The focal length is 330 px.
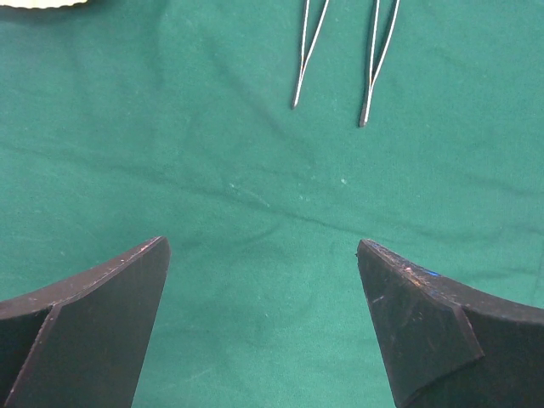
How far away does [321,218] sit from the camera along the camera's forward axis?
0.791ft

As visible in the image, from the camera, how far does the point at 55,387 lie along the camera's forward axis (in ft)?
0.237

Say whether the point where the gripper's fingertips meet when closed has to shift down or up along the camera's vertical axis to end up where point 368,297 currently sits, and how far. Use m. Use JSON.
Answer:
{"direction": "down", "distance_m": 0.019}

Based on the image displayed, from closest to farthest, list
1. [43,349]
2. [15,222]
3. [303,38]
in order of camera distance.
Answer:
[43,349] → [15,222] → [303,38]

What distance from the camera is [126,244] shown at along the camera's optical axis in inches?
8.69

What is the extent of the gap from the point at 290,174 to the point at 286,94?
2.26 inches

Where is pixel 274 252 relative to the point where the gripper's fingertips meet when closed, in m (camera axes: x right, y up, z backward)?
(0.008, -0.014, -0.086)

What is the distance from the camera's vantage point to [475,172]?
261mm

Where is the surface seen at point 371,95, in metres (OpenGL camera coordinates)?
(0.080, 0.084, -0.249)

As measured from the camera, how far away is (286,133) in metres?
0.238

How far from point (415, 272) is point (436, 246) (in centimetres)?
17.6

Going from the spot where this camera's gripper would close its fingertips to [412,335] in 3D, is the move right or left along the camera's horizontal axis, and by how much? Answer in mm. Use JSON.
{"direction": "right", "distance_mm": 44}

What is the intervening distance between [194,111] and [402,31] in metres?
0.171

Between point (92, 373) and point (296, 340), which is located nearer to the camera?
point (92, 373)

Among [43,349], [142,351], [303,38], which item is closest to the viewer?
[43,349]

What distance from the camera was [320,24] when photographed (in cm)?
24.2

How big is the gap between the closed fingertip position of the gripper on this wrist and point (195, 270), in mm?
94

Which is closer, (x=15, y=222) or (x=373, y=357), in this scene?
(x=15, y=222)

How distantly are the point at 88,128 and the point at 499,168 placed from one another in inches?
12.13

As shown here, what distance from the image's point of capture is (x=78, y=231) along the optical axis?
21.6 cm

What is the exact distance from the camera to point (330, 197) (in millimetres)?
242

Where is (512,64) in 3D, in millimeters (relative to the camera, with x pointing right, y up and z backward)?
(201, 116, -268)

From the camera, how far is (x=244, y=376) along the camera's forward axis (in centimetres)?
23.1

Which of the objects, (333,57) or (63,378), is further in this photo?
(333,57)

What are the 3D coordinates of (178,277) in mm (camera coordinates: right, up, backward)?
(-59, -48, -225)

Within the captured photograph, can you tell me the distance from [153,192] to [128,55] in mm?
94

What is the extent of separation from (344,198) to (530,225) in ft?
0.528
